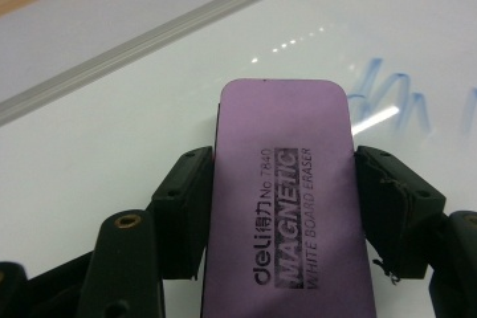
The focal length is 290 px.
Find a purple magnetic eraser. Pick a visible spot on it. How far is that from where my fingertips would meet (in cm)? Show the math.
Where the fingertips would meet: at (281, 178), depth ≈ 11.4 cm
Purple magnetic eraser: at (286, 260), depth ≈ 7.8 cm
Forward = object depth − fingertip depth = 7.8 − 11.4 = -3.6 cm
Right of the fingertips ≈ -0.2 cm
Down from the fingertips ≈ 2.0 cm
Distance = √(forward² + right² + down²) = √((-3.6)² + (-0.2)² + 2.0²) = 4.1 cm
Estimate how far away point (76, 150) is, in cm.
15.6
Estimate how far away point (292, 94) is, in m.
0.102
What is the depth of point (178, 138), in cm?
15.0
